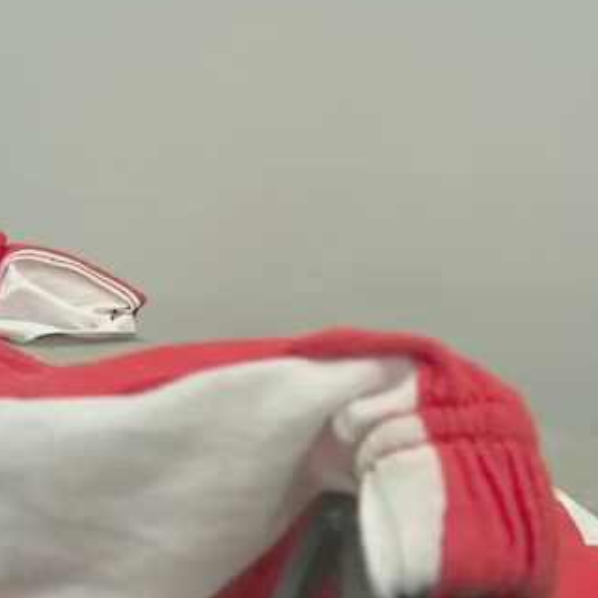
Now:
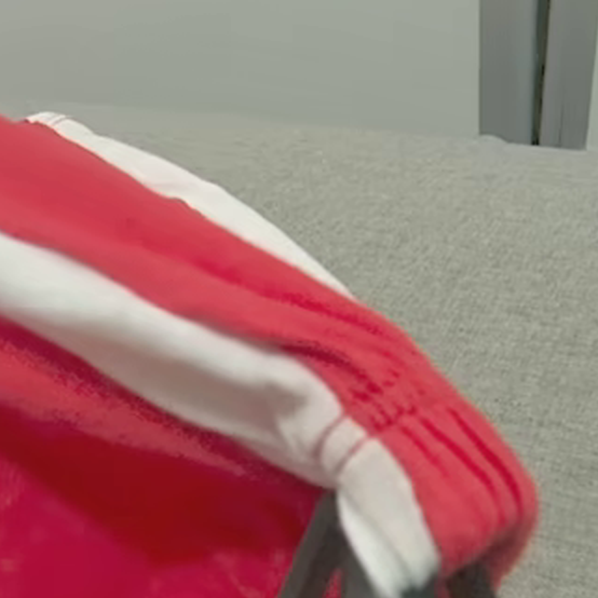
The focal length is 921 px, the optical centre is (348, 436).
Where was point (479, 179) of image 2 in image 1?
out of view
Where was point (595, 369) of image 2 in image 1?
out of view
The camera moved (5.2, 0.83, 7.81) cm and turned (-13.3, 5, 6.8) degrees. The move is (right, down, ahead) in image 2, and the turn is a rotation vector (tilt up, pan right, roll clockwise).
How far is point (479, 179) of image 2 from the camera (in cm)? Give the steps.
Match in image 1: out of view, so can't triangulate
Depth by eye ≈ 31.7 cm
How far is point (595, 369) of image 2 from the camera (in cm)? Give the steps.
Match in image 1: out of view, so can't triangulate
Depth by eye ≈ 22.1 cm
